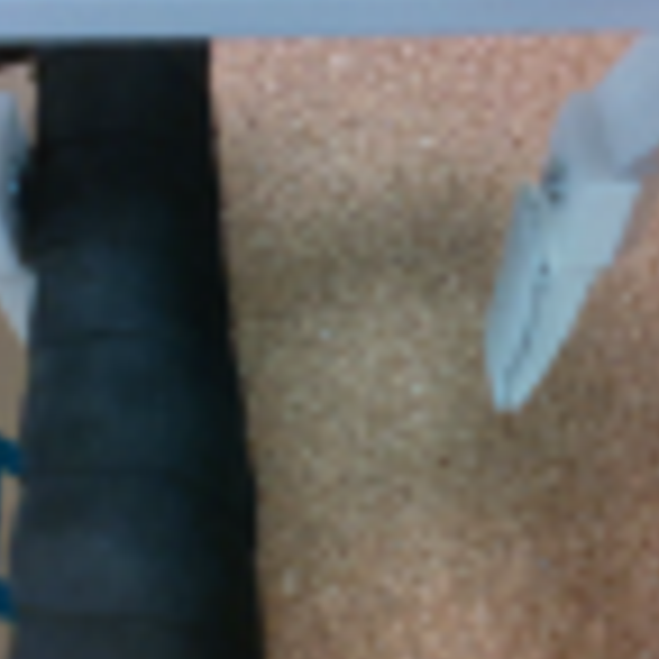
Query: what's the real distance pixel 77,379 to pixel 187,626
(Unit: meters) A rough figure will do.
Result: 0.03
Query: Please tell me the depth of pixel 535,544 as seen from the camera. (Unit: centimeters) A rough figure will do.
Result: 25
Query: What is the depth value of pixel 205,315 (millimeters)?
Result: 134
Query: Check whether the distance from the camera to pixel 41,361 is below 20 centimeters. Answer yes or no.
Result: Yes.
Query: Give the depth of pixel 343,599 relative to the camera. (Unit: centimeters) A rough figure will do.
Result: 27
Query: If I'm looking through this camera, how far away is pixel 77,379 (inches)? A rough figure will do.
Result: 5
